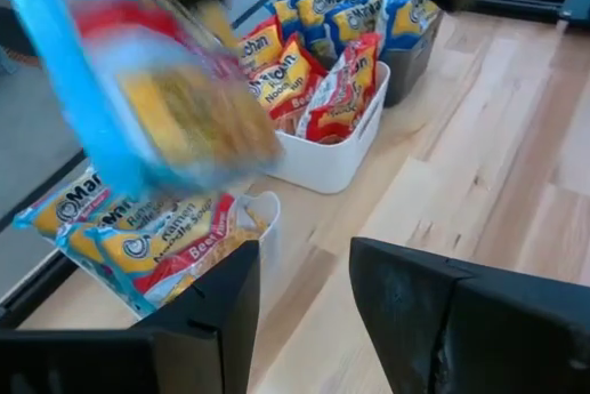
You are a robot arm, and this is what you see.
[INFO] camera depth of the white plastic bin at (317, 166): 36.8 centimeters
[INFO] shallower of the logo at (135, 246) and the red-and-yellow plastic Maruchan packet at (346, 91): the logo
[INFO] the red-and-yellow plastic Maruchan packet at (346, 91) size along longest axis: 12.8 centimeters
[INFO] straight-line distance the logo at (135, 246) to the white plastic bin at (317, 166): 18.6 centimeters
